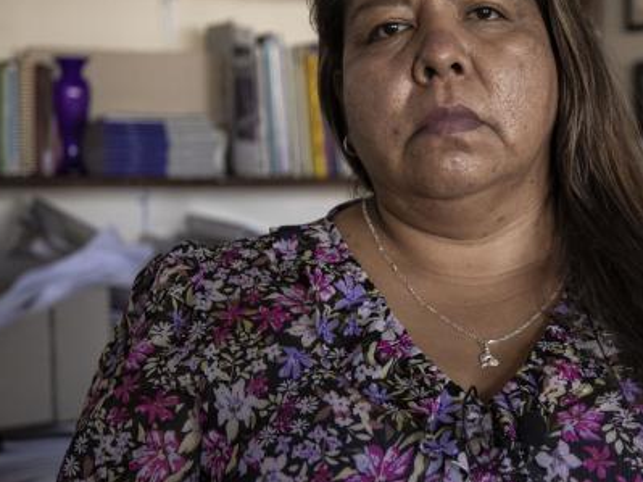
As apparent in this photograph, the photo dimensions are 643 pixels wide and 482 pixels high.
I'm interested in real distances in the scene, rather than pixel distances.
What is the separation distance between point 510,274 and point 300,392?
33cm

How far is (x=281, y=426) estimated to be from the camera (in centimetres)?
110

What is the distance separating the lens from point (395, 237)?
131 cm

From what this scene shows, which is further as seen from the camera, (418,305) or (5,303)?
(5,303)

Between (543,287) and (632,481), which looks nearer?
(632,481)

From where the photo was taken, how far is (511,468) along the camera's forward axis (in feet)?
3.45

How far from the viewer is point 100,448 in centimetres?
111

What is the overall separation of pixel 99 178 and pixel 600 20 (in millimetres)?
1437

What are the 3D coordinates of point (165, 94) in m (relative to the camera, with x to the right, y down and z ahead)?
(-0.36, -0.35, 2.49)

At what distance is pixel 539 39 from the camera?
1238 millimetres

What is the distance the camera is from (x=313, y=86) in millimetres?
2482

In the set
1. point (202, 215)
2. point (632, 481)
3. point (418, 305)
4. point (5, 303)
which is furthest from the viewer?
point (202, 215)

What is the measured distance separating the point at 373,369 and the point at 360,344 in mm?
39

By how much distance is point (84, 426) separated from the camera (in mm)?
1137

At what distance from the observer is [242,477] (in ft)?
3.60

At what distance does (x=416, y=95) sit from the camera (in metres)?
1.18

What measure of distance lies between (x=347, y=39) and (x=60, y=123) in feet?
3.78

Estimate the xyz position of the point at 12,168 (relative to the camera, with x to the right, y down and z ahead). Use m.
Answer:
(-0.64, -0.15, 2.23)

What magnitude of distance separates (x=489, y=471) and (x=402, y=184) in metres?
0.36

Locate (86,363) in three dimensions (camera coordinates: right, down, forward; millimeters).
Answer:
(-477, 251, 2194)

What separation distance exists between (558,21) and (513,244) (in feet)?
0.94

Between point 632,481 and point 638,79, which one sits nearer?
point 632,481

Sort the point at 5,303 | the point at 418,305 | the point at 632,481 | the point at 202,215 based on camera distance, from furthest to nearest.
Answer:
the point at 202,215 → the point at 5,303 → the point at 418,305 → the point at 632,481
